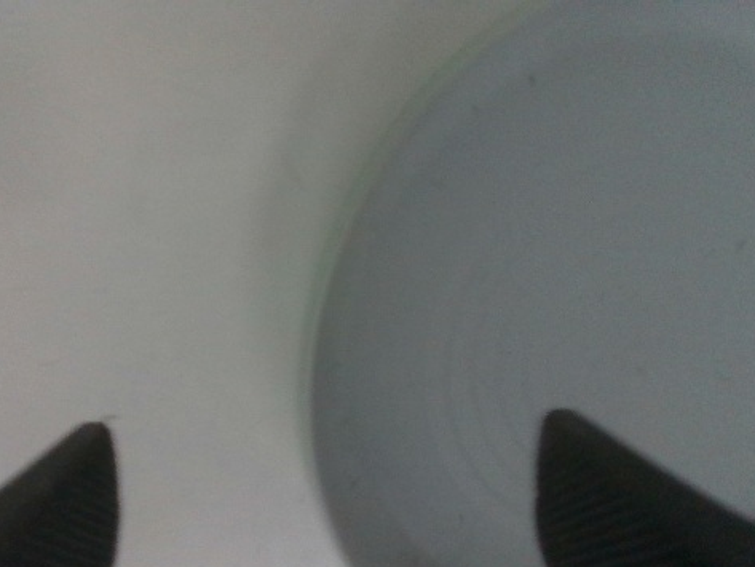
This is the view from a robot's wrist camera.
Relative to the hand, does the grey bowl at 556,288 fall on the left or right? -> Right!
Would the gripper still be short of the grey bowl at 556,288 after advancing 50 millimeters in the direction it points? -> yes
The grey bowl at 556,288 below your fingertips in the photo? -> No
